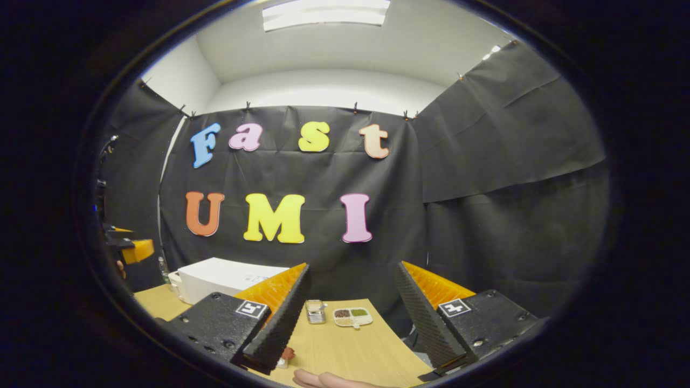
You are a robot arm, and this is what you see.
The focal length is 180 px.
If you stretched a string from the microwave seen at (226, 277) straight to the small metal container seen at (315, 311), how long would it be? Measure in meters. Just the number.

0.383

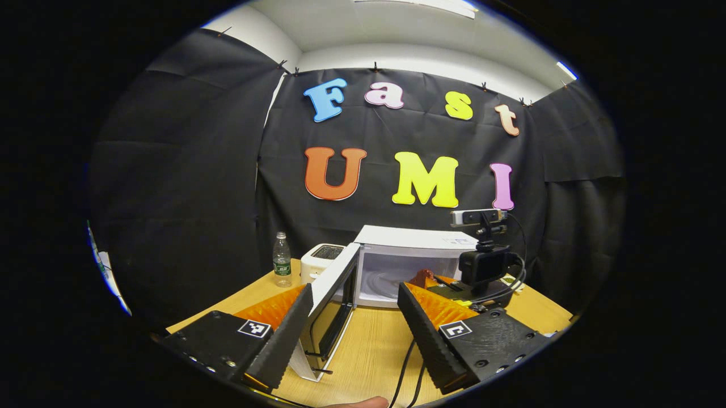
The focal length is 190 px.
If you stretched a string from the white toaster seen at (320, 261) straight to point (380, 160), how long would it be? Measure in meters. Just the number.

0.601

